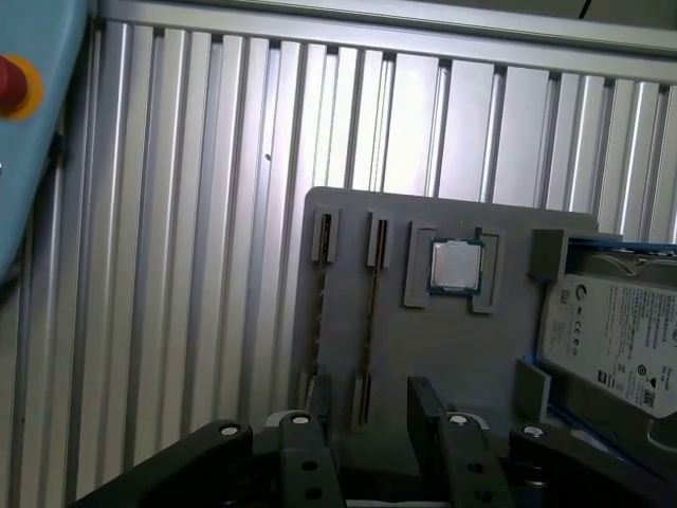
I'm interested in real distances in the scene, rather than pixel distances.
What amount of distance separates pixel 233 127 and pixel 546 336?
0.25 m

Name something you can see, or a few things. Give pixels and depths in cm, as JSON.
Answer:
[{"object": "gray tray", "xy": [444, 361], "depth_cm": 29.0}, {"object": "processor", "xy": [455, 266], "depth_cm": 27.5}, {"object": "hard drive", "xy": [619, 329], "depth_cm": 21.0}, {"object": "ram", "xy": [370, 319], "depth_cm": 28.4}]

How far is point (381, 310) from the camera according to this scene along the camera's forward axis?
0.29 meters

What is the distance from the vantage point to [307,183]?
28.7 cm

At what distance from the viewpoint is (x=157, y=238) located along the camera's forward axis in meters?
0.29

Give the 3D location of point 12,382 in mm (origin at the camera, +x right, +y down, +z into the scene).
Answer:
(-231, 88, 292)

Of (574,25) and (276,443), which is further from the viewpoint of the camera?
(574,25)

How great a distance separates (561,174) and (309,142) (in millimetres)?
177

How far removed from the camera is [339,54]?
0.930 ft

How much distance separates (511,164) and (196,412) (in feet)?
0.92

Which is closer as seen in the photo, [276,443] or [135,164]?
[276,443]

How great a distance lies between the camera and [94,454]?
29.6 centimetres

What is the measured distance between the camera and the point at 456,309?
288 millimetres

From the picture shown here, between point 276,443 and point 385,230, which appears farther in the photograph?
point 385,230

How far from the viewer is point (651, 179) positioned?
0.958ft

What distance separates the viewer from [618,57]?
28.7 cm

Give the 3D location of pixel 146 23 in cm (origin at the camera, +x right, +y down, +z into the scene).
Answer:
(-13.0, -15.8, 27.9)

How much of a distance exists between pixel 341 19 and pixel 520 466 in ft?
0.94
